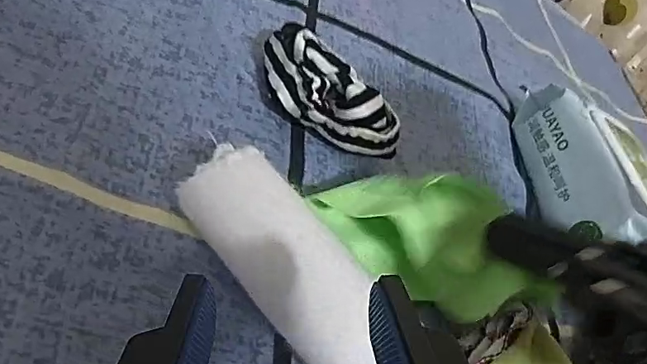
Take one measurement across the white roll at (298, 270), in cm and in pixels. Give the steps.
Actual size ≈ 3.6 cm
Opposite edges: (257, 305), (336, 240)
Apparent size = √((336 - 257)² + (305 - 240)²) = 102 px
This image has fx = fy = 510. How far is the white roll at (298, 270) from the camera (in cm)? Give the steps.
Depth = focal length × actual size / apparent size = 510 × 3.6 / 102 = 18.0 cm
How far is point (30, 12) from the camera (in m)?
0.199
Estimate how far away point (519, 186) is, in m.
0.295
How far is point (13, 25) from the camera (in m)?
0.191
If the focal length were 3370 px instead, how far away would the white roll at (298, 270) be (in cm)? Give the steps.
Depth = focal length × actual size / apparent size = 3370 × 3.6 / 102 = 118.9 cm
